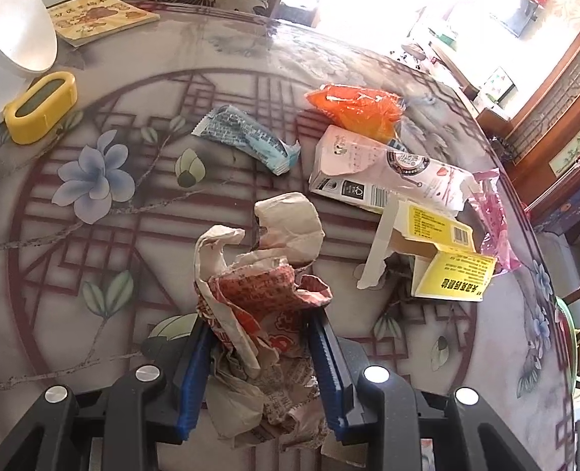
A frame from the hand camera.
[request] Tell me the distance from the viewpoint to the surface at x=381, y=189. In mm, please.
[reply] 276
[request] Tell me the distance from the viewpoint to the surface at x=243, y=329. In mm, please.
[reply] 89
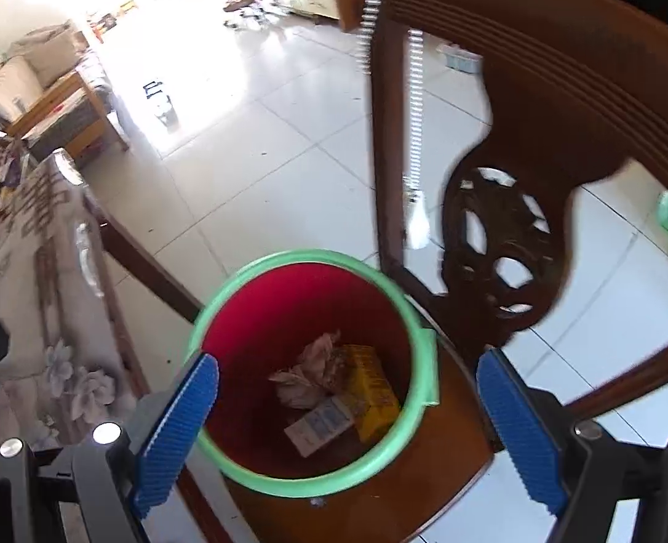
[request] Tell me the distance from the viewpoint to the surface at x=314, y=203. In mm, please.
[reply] 1348
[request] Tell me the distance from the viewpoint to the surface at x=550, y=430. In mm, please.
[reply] 68
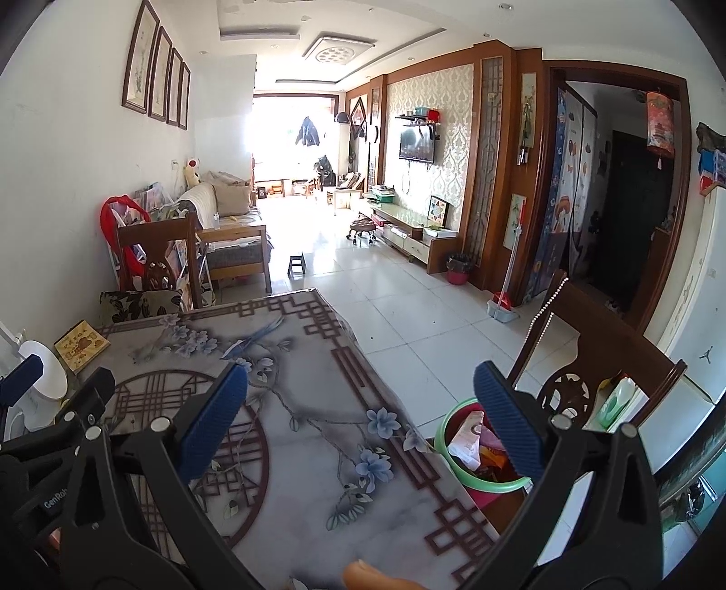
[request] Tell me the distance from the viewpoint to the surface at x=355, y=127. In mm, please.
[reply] 4485
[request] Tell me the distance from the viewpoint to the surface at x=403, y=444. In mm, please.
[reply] 395
